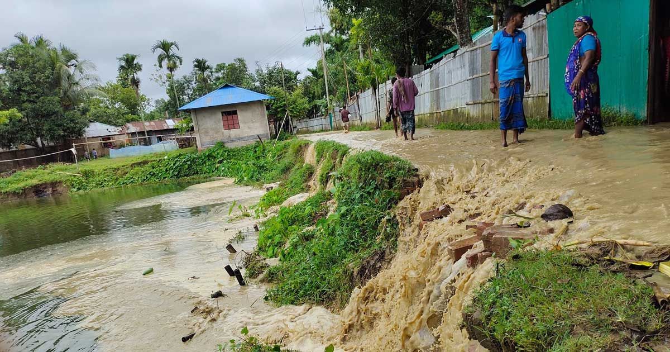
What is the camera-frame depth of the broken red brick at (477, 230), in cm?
323.0
